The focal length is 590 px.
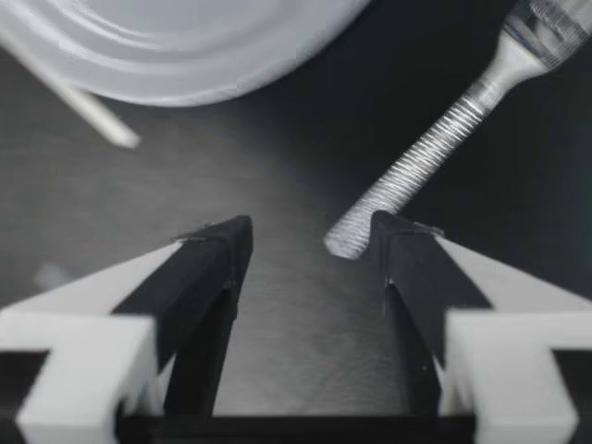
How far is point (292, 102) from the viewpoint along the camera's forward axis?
301 millimetres

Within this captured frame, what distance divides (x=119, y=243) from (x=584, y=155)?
0.846 ft

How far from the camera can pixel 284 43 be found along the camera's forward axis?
291mm

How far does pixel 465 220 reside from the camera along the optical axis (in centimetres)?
29.1

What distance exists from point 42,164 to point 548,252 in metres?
0.291

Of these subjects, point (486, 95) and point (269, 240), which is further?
point (269, 240)

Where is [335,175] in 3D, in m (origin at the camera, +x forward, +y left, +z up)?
(0.305, -0.022, 0.029)

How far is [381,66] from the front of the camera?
0.283 m

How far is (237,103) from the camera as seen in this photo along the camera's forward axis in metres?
0.311

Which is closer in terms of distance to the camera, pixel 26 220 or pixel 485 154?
pixel 485 154

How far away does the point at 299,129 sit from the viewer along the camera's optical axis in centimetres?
30.4

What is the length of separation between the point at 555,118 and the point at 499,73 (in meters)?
0.033

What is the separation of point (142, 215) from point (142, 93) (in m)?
0.072

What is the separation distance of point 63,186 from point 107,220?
35 mm

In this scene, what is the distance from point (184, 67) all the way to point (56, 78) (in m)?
0.085

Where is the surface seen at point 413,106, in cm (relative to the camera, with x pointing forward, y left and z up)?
(28.3, -5.8, 6.0)

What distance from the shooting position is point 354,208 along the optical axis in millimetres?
307

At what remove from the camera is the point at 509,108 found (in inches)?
10.64

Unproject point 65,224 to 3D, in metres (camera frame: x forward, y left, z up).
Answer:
(0.367, 0.142, 0.004)

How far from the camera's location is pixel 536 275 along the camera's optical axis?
0.289 metres
